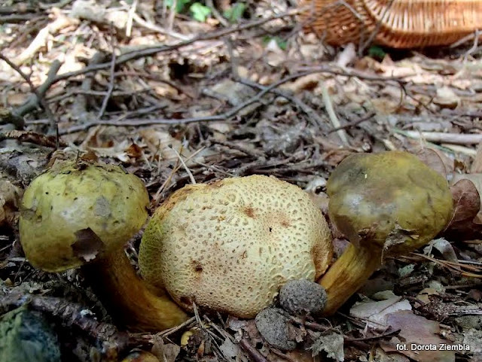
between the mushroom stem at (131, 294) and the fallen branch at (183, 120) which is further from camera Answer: the fallen branch
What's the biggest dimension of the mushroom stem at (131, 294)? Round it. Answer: about 4 centimetres
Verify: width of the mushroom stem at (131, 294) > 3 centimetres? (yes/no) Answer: no
